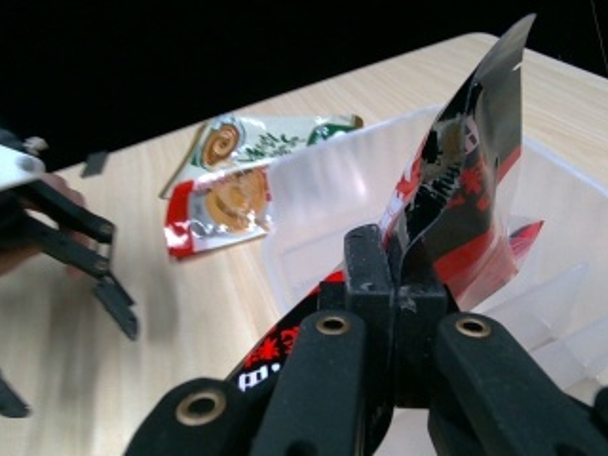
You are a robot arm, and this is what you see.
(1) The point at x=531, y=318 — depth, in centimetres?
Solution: 18.1 centimetres, roughly.
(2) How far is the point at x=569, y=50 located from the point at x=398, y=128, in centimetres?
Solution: Just about 135.7 centimetres.
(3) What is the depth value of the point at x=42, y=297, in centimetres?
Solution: It's roughly 32.8 centimetres from the lens.
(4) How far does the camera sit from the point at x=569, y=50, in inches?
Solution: 48.4 inches or so.
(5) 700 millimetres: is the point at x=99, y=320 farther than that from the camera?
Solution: no
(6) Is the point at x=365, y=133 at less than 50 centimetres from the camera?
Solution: yes
